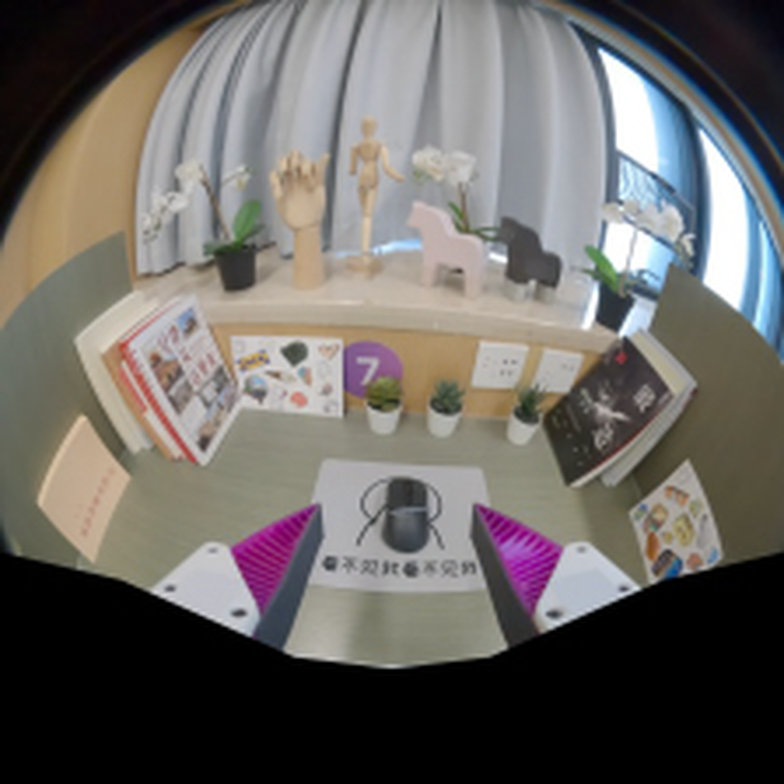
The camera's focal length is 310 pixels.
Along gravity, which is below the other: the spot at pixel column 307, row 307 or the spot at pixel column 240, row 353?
the spot at pixel column 240, row 353

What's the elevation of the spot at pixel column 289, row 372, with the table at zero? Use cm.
8 cm

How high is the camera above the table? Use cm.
38 cm

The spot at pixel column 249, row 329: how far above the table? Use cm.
16 cm

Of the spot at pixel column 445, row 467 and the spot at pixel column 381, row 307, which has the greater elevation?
the spot at pixel column 381, row 307

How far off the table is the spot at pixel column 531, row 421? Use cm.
4 cm

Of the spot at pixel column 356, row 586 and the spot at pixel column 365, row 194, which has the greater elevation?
the spot at pixel column 365, row 194

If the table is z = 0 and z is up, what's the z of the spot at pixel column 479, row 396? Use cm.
5 cm

